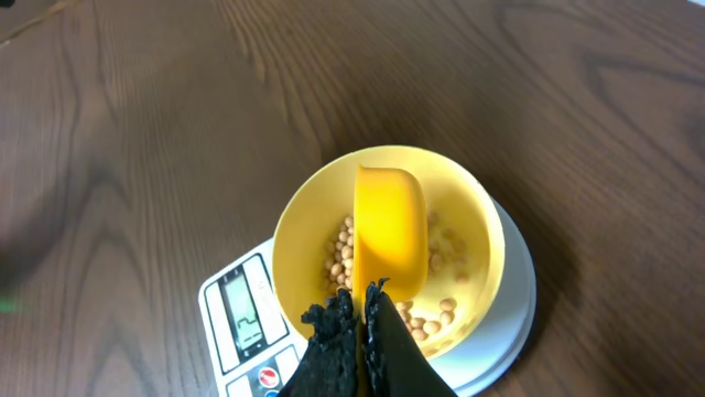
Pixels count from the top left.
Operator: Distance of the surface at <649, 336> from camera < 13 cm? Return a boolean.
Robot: False
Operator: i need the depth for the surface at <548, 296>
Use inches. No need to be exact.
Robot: About 9 in
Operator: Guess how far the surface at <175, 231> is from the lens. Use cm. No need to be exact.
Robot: About 33 cm
